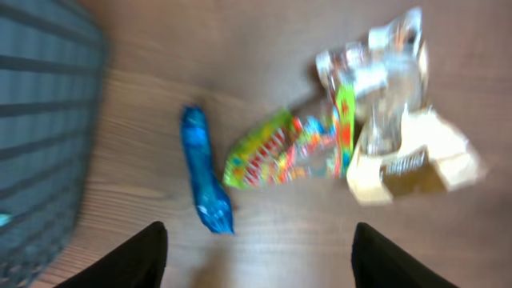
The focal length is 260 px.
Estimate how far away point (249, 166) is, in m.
0.336
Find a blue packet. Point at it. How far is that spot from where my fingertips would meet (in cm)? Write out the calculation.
Where the fingertips would meet: at (255, 236), depth: about 9.5 cm
Blue packet: at (212, 202), depth: about 34.8 cm
Forward = object depth - fingertip depth = 34.8 - 9.5 = 25.3 cm
Right of the fingertips: about -6.0 cm
Down from the fingertips: about 4.4 cm
Distance = sqrt(forward^2 + right^2 + down^2) = sqrt(25.3^2 + (-6.0)^2 + 4.4^2) = 26.4 cm
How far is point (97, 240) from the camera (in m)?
0.404
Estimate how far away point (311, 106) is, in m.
0.366
